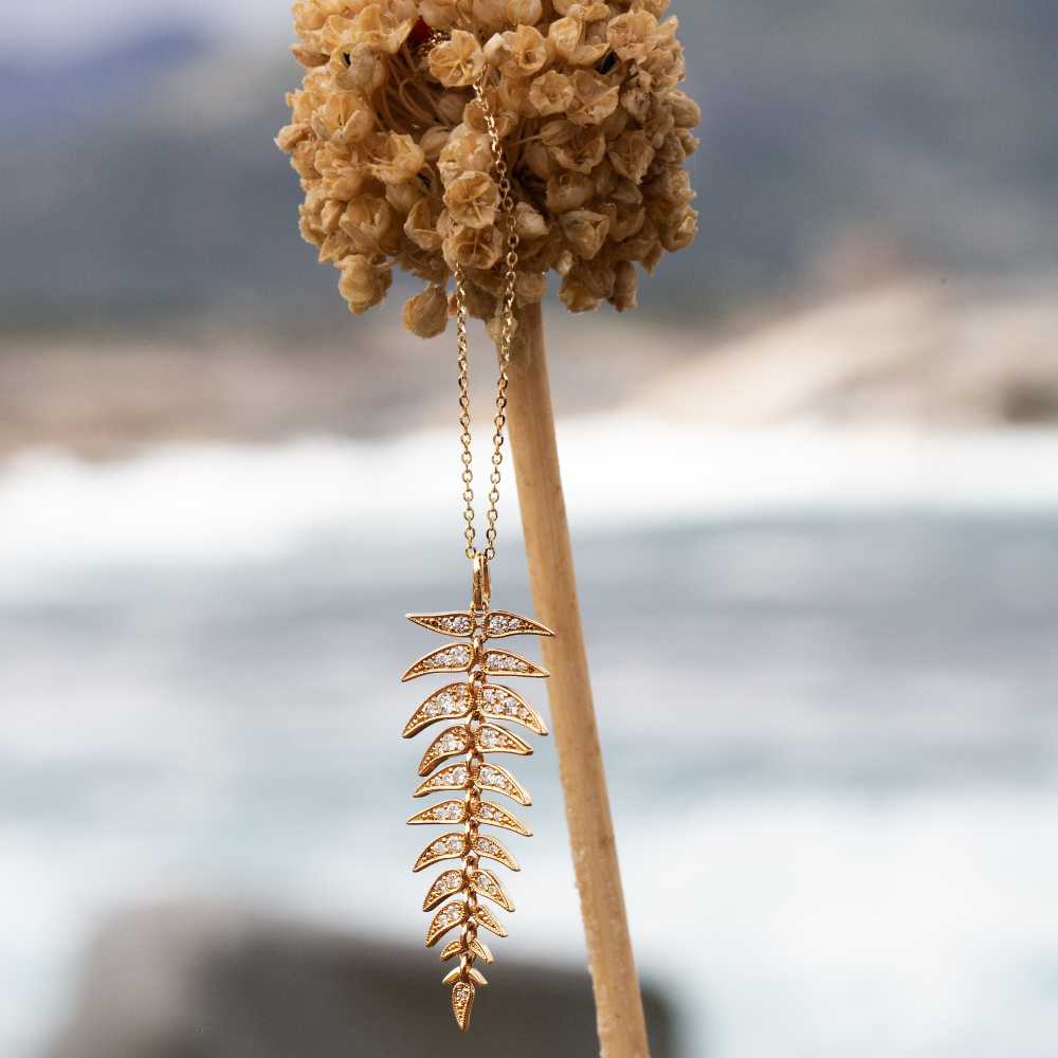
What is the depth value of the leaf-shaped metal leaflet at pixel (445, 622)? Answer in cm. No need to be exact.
20 centimeters
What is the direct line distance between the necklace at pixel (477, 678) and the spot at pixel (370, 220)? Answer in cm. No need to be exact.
4 centimeters
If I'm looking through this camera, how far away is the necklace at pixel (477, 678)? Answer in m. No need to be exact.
0.20 meters
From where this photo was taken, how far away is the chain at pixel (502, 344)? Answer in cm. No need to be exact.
20 centimeters
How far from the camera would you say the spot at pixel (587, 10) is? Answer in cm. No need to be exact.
19 centimeters
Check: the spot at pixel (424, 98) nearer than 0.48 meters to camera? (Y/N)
Y
